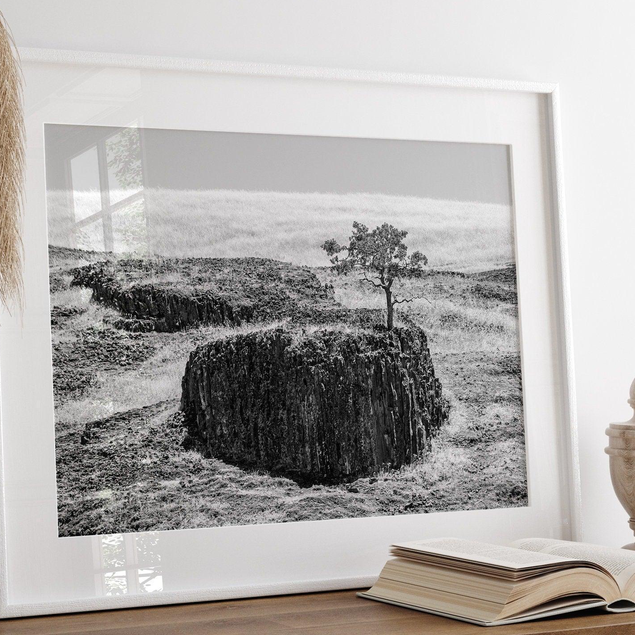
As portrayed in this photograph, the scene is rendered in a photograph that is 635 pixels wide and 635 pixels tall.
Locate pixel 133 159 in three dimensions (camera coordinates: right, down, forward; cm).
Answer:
(-27, -23, 134)

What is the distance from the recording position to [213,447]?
1.33 meters

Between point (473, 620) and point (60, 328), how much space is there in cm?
68

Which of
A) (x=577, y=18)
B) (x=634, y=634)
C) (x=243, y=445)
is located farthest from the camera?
(x=577, y=18)

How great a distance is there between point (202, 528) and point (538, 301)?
0.68 metres

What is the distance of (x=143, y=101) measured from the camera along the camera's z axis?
134cm

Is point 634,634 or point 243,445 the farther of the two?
point 243,445

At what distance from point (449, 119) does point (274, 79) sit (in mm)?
306

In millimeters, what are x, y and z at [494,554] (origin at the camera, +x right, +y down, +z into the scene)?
(238, 319, 1221)

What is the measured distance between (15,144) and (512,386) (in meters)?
0.89

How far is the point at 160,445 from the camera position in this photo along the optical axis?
1308 mm

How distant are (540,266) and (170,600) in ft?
2.67

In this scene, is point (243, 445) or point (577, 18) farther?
point (577, 18)

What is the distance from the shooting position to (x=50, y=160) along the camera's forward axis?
129 centimetres

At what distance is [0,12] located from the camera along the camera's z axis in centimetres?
105

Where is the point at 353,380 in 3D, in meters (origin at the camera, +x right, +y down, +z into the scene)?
(0.06, 0.10, 1.42)

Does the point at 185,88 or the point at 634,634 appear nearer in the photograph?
the point at 634,634

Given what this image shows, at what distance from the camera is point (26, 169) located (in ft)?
4.20

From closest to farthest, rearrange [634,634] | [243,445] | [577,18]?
[634,634] → [243,445] → [577,18]

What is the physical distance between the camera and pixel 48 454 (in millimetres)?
1243

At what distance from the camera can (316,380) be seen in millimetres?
1400

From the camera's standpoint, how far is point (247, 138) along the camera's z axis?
140 centimetres

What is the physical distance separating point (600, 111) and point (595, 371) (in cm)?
46
